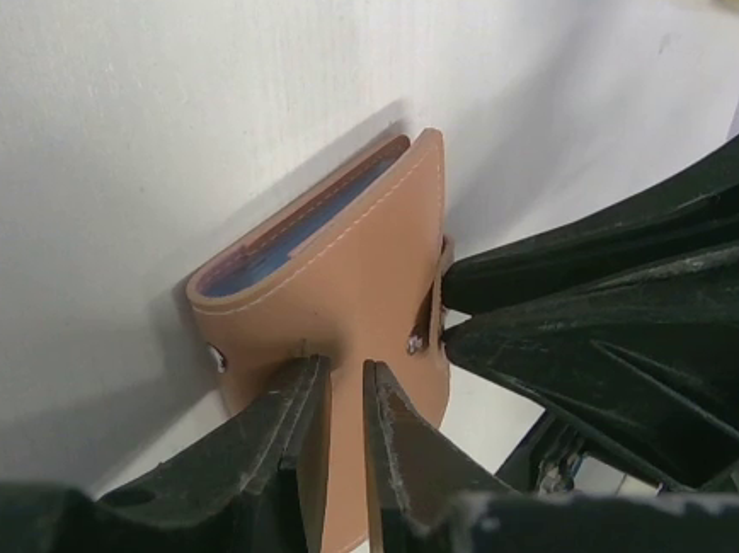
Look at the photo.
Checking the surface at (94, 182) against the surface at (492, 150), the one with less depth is the surface at (94, 182).
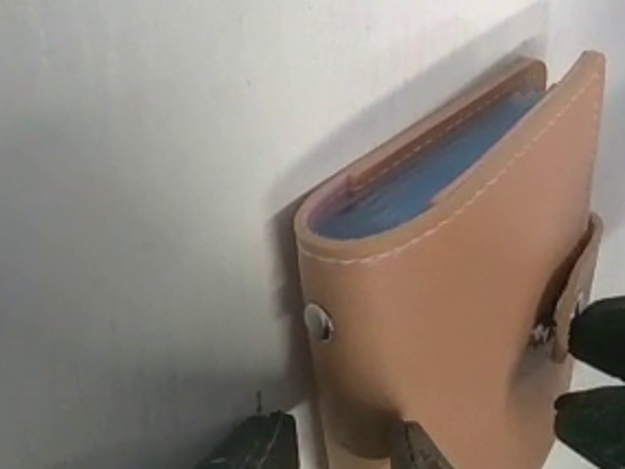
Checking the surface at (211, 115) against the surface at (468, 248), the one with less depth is the surface at (211, 115).
